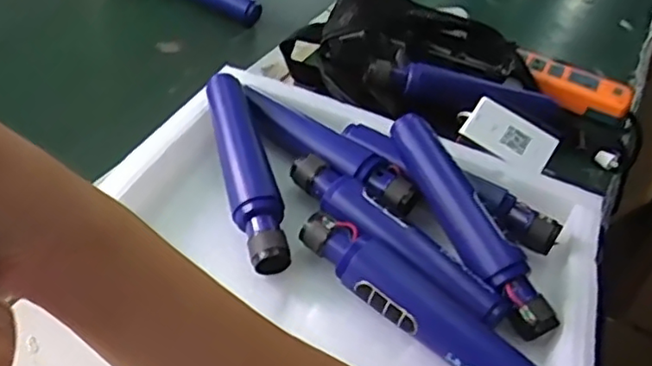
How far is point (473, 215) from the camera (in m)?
0.450
